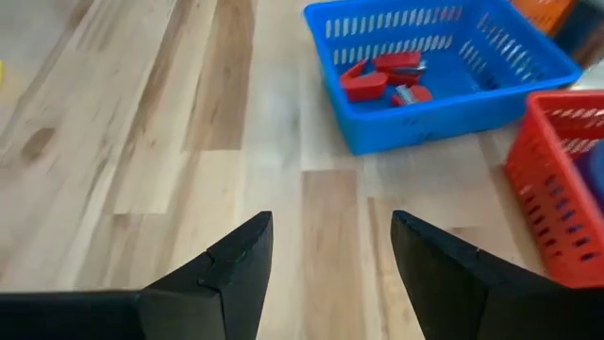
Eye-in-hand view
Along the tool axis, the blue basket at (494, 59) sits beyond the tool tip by 0.16 m.
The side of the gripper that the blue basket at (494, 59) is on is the right.
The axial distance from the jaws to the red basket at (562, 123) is 0.10 m.
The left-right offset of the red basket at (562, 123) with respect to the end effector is 0.15 m to the right.
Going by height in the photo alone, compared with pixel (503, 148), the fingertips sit lower.
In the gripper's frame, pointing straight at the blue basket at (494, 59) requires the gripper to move up.
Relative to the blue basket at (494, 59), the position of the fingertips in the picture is lower.
